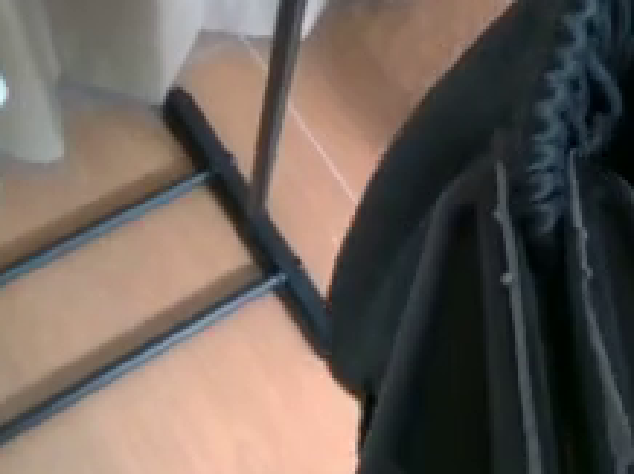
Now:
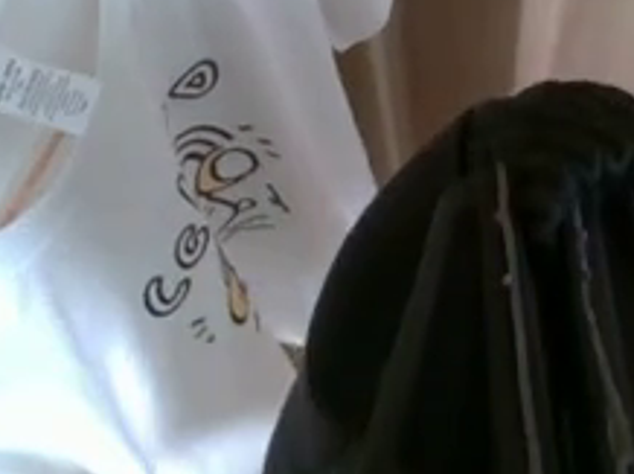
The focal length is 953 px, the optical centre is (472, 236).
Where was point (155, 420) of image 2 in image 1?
out of view
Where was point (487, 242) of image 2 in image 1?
on the gripper
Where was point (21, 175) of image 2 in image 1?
out of view
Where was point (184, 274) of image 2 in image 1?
out of view
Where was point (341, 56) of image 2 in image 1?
out of view
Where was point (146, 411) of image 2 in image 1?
out of view
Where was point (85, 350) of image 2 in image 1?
out of view
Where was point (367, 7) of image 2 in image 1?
out of view
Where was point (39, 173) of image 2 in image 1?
out of view
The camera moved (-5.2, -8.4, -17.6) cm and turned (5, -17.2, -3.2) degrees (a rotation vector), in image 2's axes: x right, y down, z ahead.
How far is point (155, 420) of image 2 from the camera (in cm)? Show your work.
Same point in image 1: out of view, so can't triangulate
Depth ≈ 60.7 cm
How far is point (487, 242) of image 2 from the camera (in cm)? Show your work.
Same point in image 1: it moves with the camera, so can't triangulate
Depth ≈ 10.8 cm
